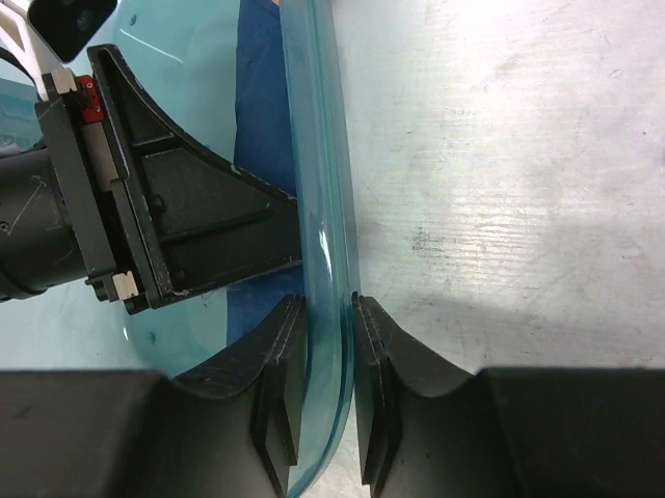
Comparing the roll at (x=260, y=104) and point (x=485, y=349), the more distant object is the roll at (x=260, y=104).
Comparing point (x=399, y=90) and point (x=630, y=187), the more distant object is point (x=399, y=90).
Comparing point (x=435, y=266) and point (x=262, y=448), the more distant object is point (x=435, y=266).
